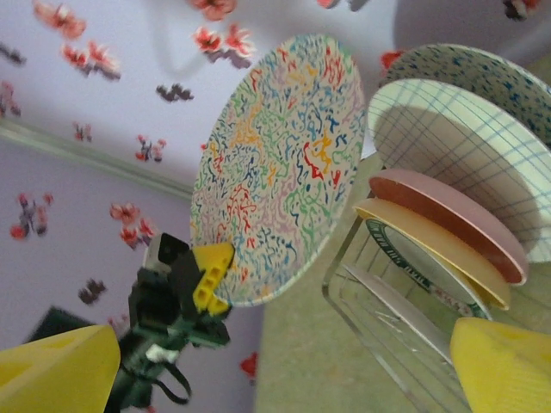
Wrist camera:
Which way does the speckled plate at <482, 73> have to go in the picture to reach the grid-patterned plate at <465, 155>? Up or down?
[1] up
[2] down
[2] down
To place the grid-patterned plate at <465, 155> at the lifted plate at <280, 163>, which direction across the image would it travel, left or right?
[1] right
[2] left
[2] left
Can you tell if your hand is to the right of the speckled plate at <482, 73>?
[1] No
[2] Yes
[1] No
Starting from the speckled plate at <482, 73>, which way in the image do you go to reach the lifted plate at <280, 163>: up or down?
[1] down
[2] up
[1] down
